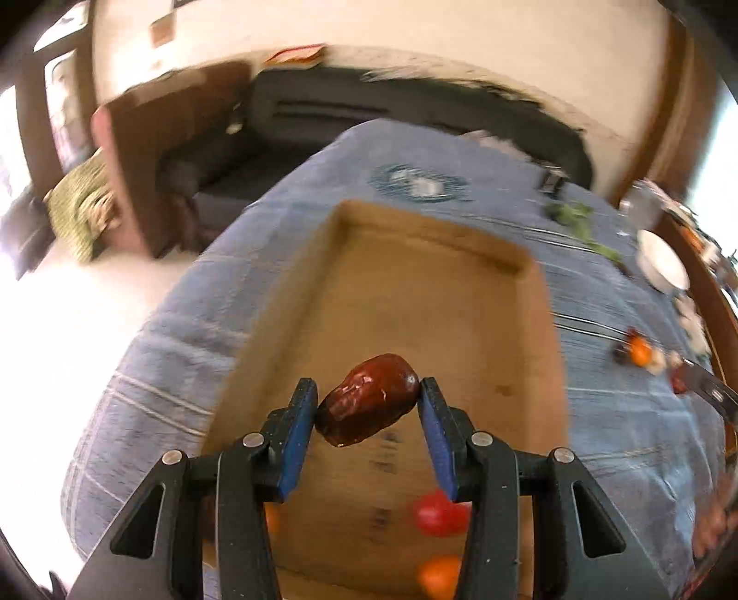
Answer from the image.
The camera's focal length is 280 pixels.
**To push the cardboard box at (530, 333) off the nearer of the photo's left and right edges, which side of it do I poke, right or left?
(A) left
(B) right**
A

**Does hugging the left side of the frame give less or more clearance from the cardboard box at (530, 333) than hugging the right side?
(A) less
(B) more**
B

